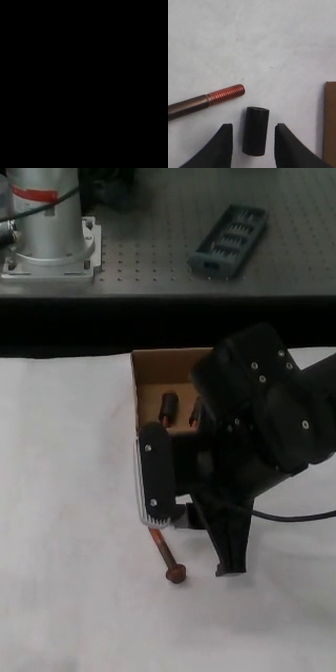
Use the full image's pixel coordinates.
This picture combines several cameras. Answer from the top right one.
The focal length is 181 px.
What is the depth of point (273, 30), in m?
0.161
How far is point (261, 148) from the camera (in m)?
0.135
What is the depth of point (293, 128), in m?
0.170
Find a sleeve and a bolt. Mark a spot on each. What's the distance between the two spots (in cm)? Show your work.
Sleeve: at (255, 141), depth ≈ 13.3 cm
Bolt: at (189, 108), depth ≈ 12.0 cm
Difference in the image plane ≈ 5.1 cm
Depth difference = 13.3 - 12.0 = 1.3 cm
Distance = √(difference in the image plane² + depth difference²) = √(5.1² + 1.3²) = 5.3 cm
